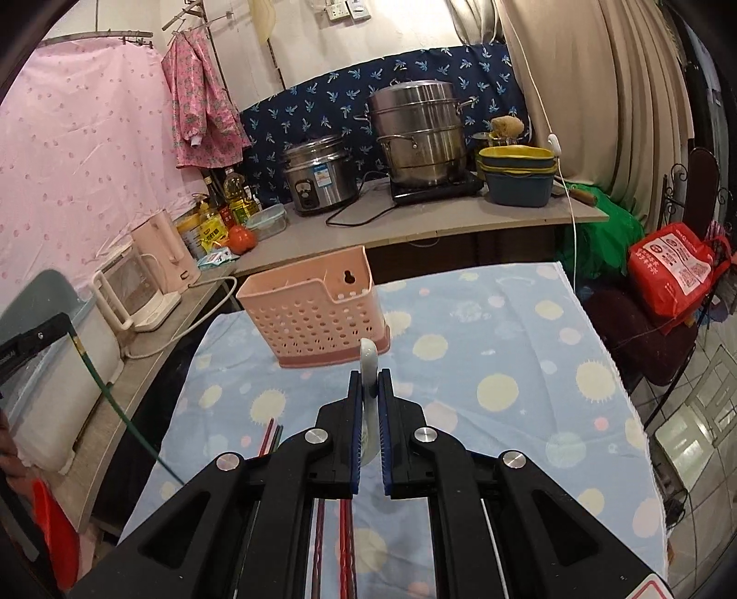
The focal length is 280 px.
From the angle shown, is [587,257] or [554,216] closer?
[554,216]

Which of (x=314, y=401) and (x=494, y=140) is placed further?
(x=494, y=140)

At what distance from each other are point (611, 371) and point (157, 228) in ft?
3.22

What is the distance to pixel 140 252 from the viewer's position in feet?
1.91

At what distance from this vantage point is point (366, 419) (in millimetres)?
123

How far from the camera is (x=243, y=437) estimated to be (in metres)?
0.35

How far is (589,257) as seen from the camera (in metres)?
0.68

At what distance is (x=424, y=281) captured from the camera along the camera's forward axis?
1.731ft

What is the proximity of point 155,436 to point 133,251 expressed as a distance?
531mm

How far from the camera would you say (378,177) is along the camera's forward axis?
1163 millimetres

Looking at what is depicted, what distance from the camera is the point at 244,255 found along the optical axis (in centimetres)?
84.5

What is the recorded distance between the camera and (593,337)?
31.8 cm

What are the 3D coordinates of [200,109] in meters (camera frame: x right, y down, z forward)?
(-0.670, -0.787, 0.765)

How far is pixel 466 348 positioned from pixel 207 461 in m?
0.41

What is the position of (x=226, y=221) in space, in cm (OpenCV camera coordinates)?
(-59.6, -36.3, 103.4)

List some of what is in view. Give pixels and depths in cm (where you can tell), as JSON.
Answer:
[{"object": "rice cooker", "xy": [318, 175], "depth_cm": 85.6}, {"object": "red bag", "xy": [672, 272]}, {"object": "back counter", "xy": [414, 221], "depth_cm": 70.6}, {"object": "steel steamer pot", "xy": [417, 138], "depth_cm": 67.4}, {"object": "white ceramic spoon", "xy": [368, 363], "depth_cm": 12.7}, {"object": "blue dotted tablecloth", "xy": [506, 368], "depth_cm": 32.9}]

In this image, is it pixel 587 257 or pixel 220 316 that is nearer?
pixel 220 316

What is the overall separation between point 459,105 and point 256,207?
834 millimetres
